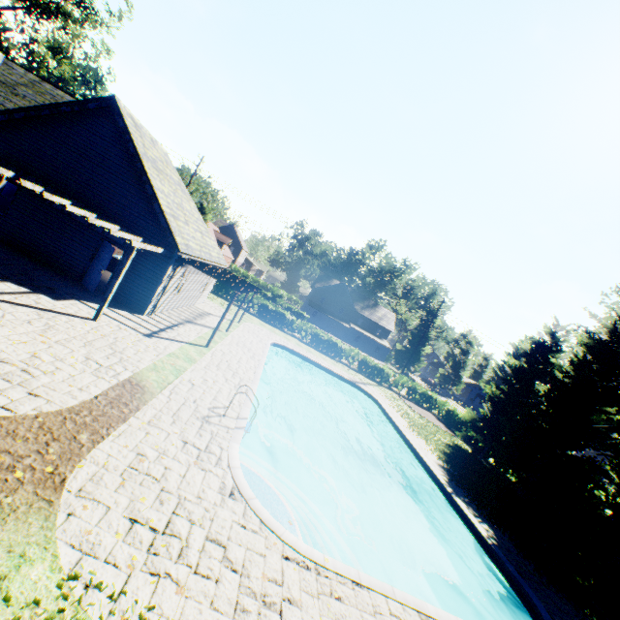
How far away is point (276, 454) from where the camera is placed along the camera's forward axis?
13828 mm

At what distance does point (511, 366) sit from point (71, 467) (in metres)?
27.1

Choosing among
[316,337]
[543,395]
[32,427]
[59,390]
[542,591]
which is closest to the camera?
[32,427]

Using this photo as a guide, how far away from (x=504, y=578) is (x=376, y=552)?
407 cm

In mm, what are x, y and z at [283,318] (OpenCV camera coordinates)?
(-2879, 890, 33500)

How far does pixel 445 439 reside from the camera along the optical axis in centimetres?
2425

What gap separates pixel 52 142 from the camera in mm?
13438

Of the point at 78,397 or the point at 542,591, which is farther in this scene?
the point at 542,591

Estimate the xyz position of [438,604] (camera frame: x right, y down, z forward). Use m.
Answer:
(4.16, 9.52, 10.04)

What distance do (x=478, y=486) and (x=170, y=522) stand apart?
17.3 meters

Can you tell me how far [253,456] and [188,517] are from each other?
640cm

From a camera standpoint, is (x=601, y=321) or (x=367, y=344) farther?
(x=367, y=344)

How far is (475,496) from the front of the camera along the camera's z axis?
15.0 metres

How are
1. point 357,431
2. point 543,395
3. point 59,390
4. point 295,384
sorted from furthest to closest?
point 295,384 > point 357,431 > point 543,395 > point 59,390

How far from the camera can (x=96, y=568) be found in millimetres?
4098

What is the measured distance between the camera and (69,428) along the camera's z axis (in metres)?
6.01

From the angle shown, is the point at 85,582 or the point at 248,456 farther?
the point at 248,456

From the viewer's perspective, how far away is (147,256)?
554 inches

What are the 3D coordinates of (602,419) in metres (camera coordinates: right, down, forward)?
(18.27, 6.88, 19.39)

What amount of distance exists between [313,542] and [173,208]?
48.4 ft

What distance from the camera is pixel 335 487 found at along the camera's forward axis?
13828 mm

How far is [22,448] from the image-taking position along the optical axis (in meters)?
5.13

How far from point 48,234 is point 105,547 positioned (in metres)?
14.4
